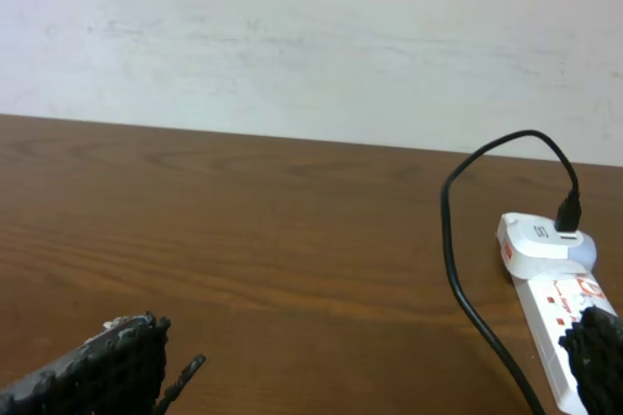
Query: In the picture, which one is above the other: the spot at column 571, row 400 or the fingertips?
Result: the fingertips
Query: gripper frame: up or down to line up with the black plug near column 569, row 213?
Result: down
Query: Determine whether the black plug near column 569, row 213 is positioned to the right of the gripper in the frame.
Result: yes
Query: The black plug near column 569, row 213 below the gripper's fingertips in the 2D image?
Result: no
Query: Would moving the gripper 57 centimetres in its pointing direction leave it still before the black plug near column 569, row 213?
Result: no
